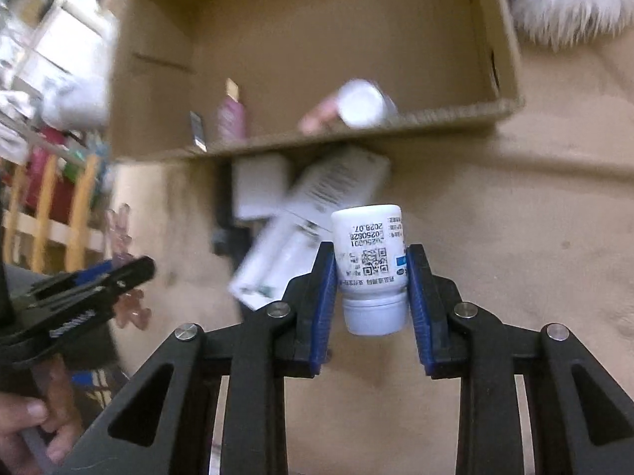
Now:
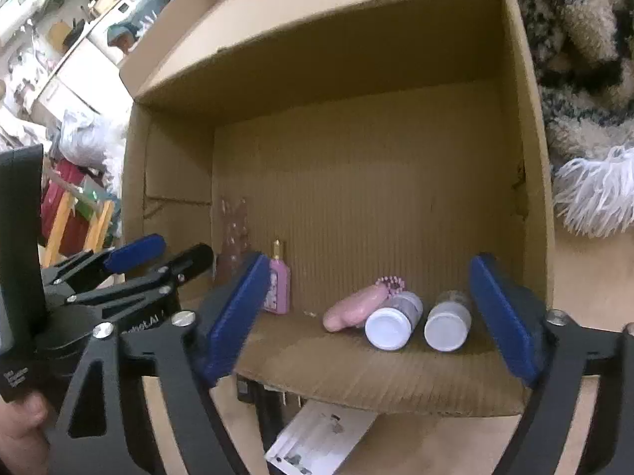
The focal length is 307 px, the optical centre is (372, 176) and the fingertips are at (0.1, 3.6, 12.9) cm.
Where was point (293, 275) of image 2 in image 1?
[252, 112]
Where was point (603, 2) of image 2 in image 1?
out of view
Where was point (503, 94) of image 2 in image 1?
out of view
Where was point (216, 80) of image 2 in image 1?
out of view
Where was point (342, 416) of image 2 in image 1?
[318, 222]
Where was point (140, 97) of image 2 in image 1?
out of view
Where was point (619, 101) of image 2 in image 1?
out of view
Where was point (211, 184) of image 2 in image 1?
[194, 51]
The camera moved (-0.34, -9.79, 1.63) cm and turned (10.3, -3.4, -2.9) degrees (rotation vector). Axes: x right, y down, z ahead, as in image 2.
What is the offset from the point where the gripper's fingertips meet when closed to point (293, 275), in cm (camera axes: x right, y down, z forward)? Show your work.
Match in image 1: (252, 112)
Lens distortion: too large to triangulate
Estimated depth ≈ 23.6 cm
Right of the camera ≈ -6.4 cm
Down from the camera ≈ 8.1 cm
Offset = (right, down, depth) - fingertips = (-6.4, 8.1, 23.6) - (0.1, 3.6, 12.9) = (-6.5, 4.5, 10.7) cm
Between the fingers? no
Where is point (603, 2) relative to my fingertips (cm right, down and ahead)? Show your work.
Match in image 1: out of view, so can't triangulate
Estimated depth ≈ 14.5 cm
Right of the camera ≈ 16.5 cm
Down from the camera ≈ -12.4 cm
Offset = (right, down, depth) - fingertips = (16.5, -12.4, 14.5) - (0.1, 3.6, 12.9) = (16.4, -16.0, 1.6) cm
Between the fingers? no
